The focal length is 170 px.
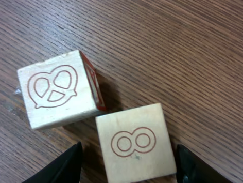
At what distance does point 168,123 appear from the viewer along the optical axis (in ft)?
0.33

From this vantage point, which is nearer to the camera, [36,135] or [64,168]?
[64,168]

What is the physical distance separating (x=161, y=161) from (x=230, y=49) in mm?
84

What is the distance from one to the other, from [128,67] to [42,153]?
0.07 m

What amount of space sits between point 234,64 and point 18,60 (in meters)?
0.14

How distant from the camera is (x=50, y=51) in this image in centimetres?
11.1

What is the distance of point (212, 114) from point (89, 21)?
98mm

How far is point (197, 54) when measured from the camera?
10.4 centimetres

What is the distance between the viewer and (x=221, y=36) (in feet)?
0.34

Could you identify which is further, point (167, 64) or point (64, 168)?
point (167, 64)

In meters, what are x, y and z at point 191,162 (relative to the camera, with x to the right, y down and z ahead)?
(0.030, 0.030, 0.071)

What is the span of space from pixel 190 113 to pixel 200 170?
4.2cm

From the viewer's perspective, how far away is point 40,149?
0.340 ft

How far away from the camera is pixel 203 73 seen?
10.2cm

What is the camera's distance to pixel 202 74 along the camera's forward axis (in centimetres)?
10.2

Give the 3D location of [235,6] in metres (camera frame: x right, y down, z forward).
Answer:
(0.076, -0.056, 0.106)

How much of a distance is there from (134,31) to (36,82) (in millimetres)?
67

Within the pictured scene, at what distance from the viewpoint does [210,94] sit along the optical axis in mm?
100

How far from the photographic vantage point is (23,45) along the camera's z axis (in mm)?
113

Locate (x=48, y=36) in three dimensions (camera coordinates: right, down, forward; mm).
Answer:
(-49, -37, 113)
